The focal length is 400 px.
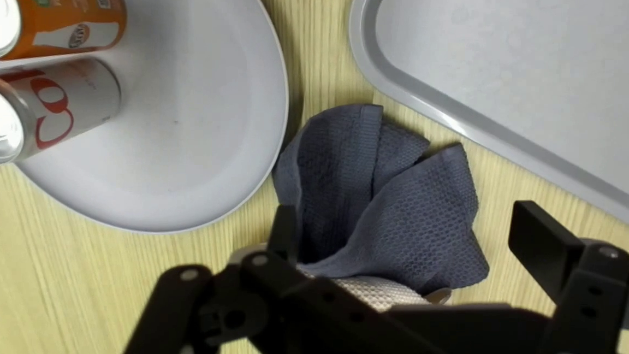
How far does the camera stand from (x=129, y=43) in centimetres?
32.3

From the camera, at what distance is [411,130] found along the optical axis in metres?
0.319

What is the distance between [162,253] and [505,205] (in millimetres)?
330

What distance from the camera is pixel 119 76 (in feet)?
1.095

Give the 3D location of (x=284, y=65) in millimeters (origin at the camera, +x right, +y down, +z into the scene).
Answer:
(-23, -85, 304)

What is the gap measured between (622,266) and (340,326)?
0.250 feet

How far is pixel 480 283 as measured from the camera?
382mm

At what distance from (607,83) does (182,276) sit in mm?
337

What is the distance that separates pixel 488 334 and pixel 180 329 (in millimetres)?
66

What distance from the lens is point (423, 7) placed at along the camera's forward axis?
29.1 centimetres

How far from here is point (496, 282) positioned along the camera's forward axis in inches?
14.97

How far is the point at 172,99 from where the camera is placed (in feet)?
1.105

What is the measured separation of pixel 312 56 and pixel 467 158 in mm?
152

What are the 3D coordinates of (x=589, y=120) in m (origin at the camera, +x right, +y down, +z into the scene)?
(0.219, -0.045, 0.309)

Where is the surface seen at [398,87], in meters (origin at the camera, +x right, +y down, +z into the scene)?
(0.065, -0.069, 0.302)

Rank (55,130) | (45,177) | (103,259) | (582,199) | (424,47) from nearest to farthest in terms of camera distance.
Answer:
(55,130) → (424,47) → (582,199) → (45,177) → (103,259)

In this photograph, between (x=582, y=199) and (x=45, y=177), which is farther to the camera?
(x=45, y=177)

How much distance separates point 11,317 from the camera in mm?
460

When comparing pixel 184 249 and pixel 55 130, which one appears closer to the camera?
pixel 55 130

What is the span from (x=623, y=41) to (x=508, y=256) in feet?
0.651

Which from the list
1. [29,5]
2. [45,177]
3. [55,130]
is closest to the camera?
[29,5]

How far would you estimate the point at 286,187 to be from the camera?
1.032ft

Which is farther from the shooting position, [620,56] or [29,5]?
[620,56]
